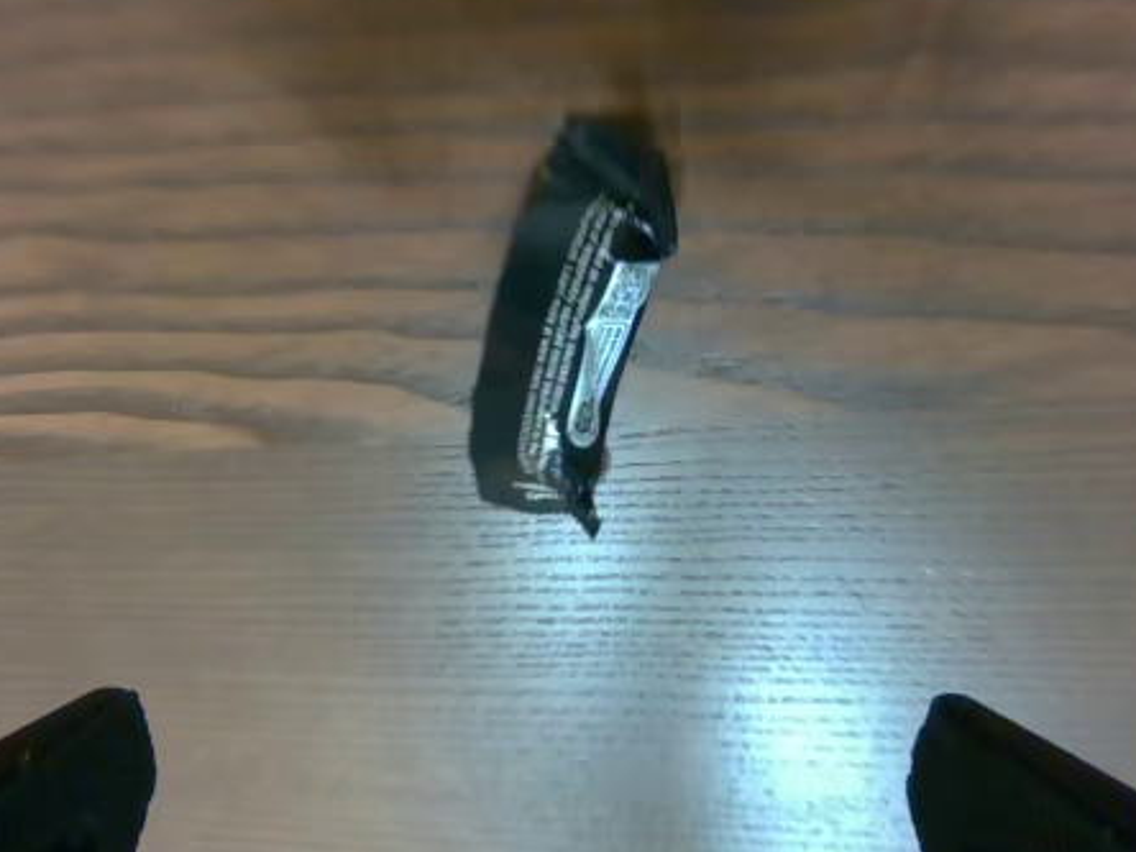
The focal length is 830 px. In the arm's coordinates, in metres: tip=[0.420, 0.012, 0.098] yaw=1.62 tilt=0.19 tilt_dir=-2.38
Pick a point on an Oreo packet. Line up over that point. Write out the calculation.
Oreo packet: at (594, 239)
Going straight down, the gripper lands at: (569, 488)
Error right in the picture ≈ 0.004 m
Error up in the picture ≈ 0.051 m
Picture right, in the arm's axes = (cos(yaw), sin(yaw)) = (cos(1.62), sin(1.62)) = (-0.049, 0.999)
Picture up, in the arm's axes = (-sin(yaw), cos(yaw)) = (-0.999, -0.049)
Move = error right × picture right + error up × picture up = 0.004 × (-0.049, 0.999) + 0.051 × (-0.999, -0.049) = (-0.051, 0.001) m
Target = tip + move = (0.420, 0.012) + (-0.051, 0.001) = (0.369, 0.013) m
Distance to move = √((-0.051)² + 0.001²) = 0.051 m
Lined up already (within 0.02 m)? 0.051 ≥ 0.02, so no
